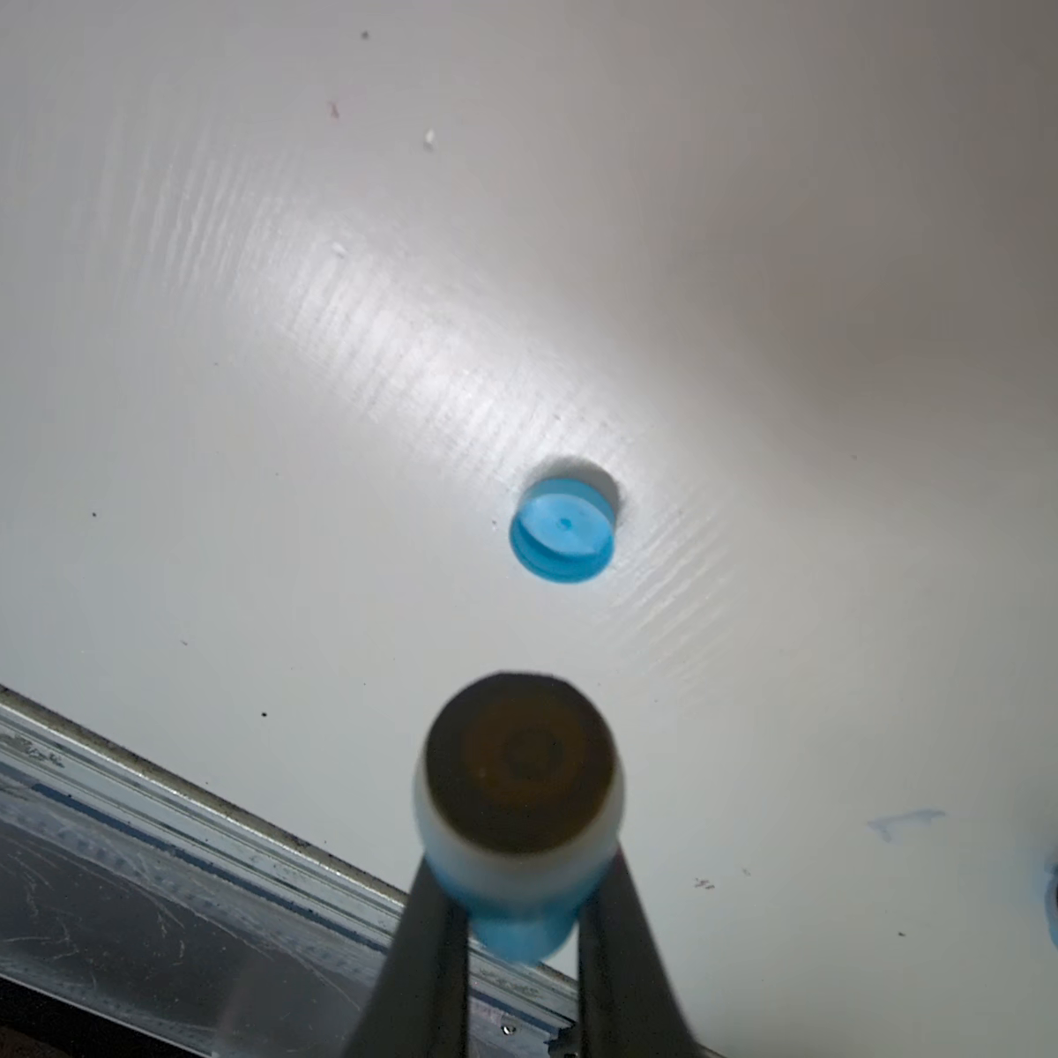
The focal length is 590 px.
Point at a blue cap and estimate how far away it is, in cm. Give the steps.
Pixel: (563, 519)
Edge pixels: (560, 582), (565, 478)
Size in pixels = √((565 − 560)² + (582 − 478)²) = 104 px
Physical size ≈ 2.6 cm
Depth = focal length × physical size / size in pixels = 590 × 2.6 / 104 = 14.8 cm
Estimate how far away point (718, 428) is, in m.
0.129
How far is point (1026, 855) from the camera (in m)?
0.197
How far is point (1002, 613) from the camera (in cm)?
14.4
